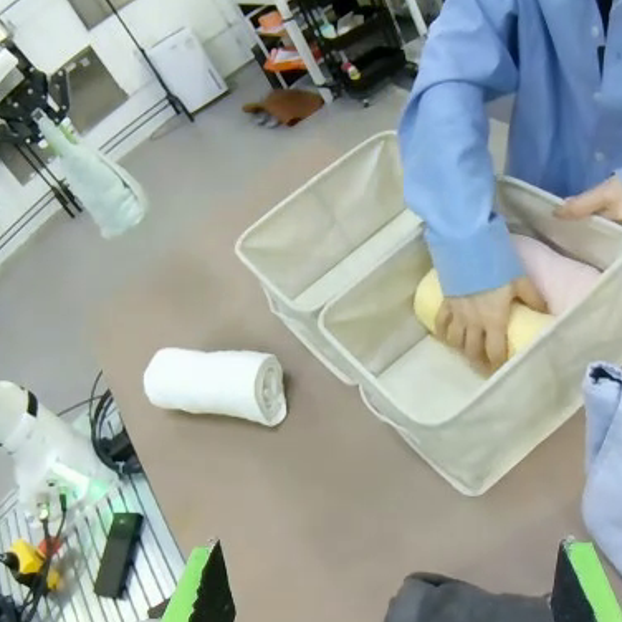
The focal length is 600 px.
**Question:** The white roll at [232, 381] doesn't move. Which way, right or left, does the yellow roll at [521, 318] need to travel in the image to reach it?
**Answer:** left

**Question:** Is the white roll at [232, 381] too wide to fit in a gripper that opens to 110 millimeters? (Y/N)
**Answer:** N.

